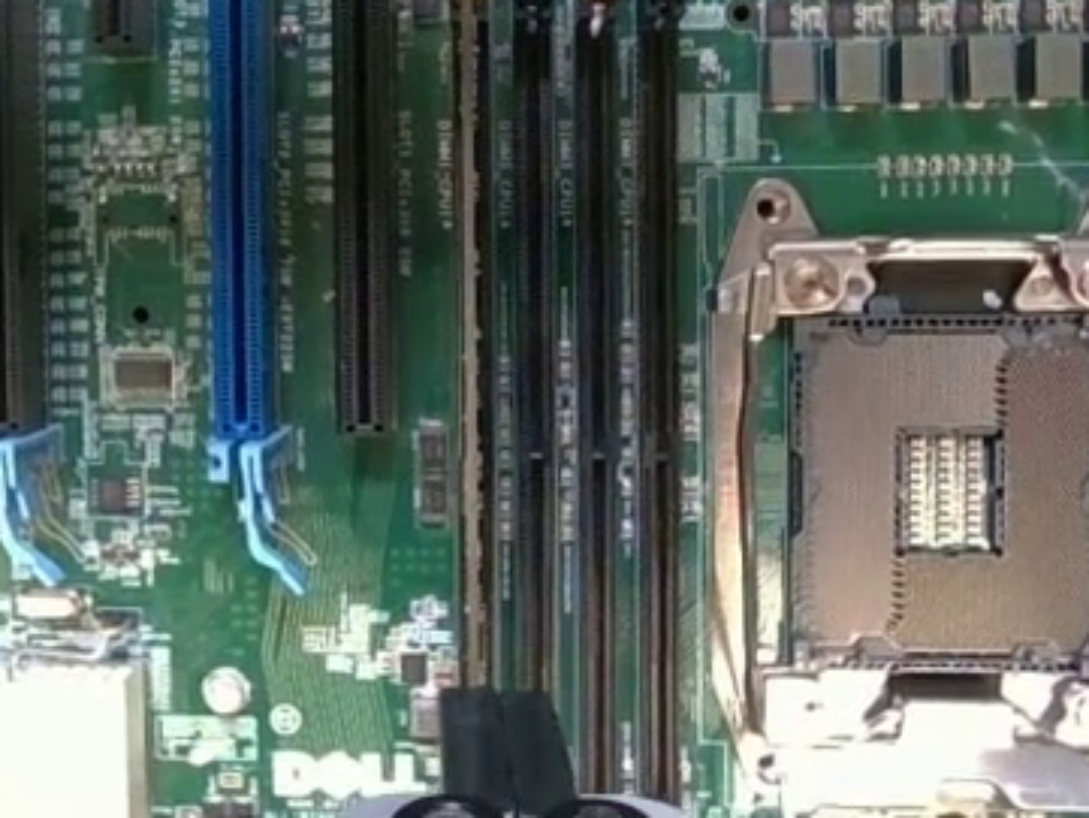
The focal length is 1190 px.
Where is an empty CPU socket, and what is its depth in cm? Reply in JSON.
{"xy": [948, 478], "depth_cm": 19.6}
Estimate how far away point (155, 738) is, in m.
0.209
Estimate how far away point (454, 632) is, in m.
0.204
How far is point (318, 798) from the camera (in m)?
0.207
